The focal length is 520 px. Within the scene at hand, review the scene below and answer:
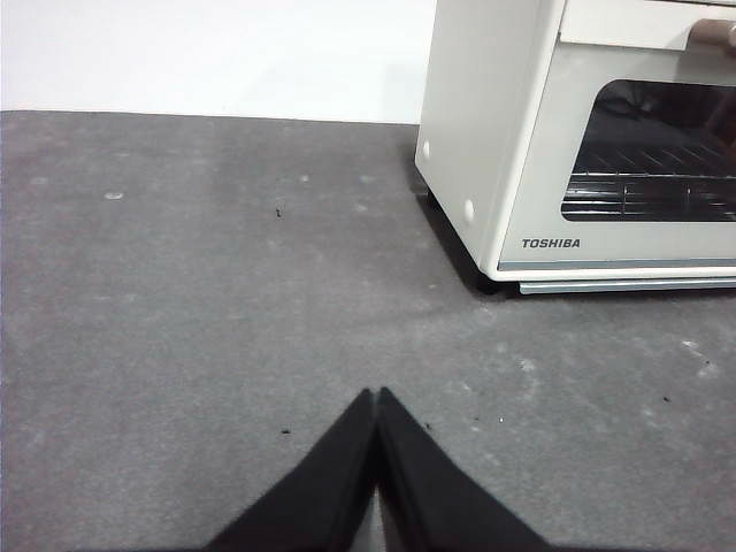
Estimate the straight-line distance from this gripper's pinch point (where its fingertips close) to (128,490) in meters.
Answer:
0.17

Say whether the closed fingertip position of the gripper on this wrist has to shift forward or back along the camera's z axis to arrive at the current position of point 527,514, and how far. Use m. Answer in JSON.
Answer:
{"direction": "forward", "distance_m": 0.114}

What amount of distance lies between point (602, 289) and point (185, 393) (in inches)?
11.23

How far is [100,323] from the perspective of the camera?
318 mm

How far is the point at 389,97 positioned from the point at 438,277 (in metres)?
0.38

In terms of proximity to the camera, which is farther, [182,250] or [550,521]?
[182,250]

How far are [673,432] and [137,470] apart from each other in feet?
0.90

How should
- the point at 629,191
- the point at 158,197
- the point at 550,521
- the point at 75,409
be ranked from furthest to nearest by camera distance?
the point at 158,197
the point at 629,191
the point at 75,409
the point at 550,521

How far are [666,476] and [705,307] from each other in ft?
0.61

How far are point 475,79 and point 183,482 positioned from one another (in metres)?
0.30

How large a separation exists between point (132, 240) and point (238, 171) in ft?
0.53

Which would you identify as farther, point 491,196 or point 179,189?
point 179,189

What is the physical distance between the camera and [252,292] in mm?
359

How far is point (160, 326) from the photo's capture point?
32.3 cm

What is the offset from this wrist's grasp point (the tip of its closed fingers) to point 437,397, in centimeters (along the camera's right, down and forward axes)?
(3.3, 3.8, 17.0)

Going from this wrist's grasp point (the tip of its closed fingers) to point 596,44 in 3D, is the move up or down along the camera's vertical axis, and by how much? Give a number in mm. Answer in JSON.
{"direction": "up", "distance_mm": 151}

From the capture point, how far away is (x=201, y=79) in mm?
642

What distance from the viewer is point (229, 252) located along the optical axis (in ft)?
1.32

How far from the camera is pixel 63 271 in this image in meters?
0.36

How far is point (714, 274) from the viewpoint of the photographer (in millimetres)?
386

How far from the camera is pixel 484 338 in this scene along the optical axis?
0.34m

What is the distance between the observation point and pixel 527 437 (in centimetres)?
27.5

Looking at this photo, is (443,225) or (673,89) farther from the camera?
(443,225)

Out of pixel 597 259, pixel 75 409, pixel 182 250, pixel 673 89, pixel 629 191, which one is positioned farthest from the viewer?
pixel 182 250

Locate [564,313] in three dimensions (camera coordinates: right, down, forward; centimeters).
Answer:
(13.3, 2.6, 37.3)

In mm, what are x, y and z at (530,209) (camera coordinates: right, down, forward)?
(96, -42, 327)

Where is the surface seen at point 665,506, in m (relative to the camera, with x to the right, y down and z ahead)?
(0.136, 0.109, 0.247)
